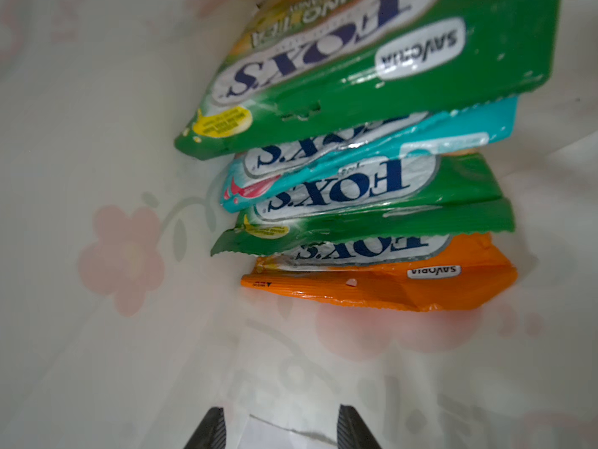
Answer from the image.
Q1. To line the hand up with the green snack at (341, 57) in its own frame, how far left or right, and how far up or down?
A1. Right: 2.3cm, then up: 10.2cm.

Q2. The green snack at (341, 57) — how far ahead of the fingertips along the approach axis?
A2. About 5.8cm.

